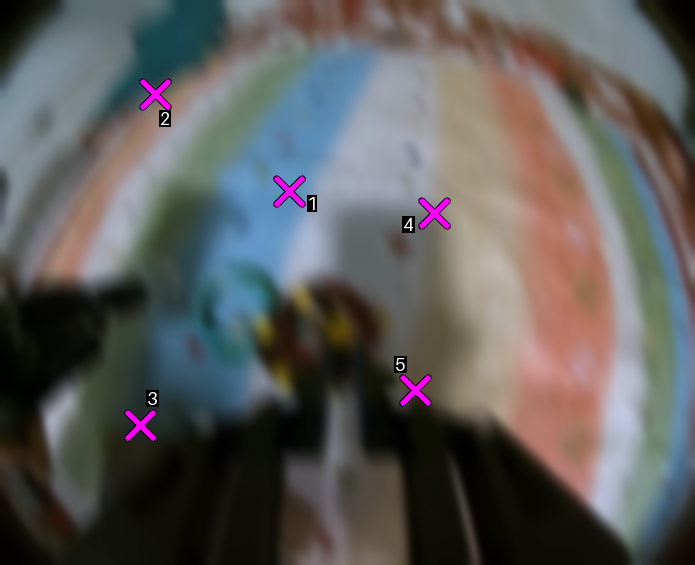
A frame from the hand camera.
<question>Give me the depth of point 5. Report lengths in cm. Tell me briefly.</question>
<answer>The range from the camera to point 5 is 16.3 centimeters.</answer>
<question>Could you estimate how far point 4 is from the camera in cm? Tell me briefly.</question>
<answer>In camera coordinates, point 4 has a depth of 20.8 centimeters.</answer>
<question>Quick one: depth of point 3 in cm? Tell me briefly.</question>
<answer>Point 3 sits 15.9 centimeters from the camera.</answer>
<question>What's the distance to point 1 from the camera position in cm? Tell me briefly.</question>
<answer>From where the picture was taken, point 1 is about 23.3 centimeters away.</answer>
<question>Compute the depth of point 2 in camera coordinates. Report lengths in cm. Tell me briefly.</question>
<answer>Seen from the camera, point 2 lies at a depth of 42.4 centimeters.</answer>
